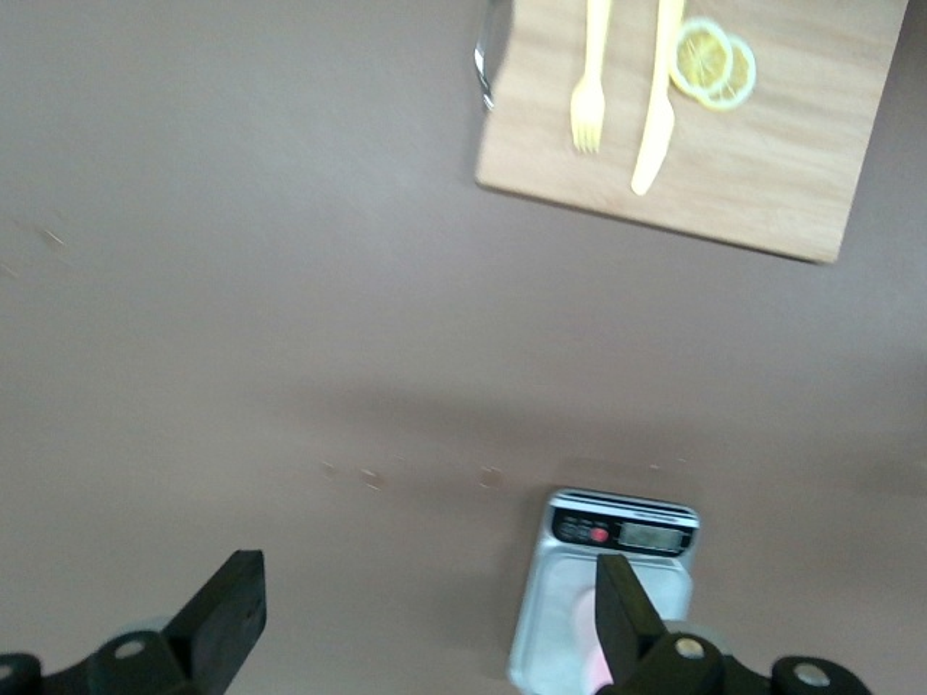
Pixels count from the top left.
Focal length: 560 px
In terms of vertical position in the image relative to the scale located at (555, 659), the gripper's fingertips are further up.
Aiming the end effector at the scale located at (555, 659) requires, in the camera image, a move down.
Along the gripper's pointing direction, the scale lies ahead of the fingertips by 33.6 cm.
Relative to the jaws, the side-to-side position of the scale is 9.1 cm to the right.
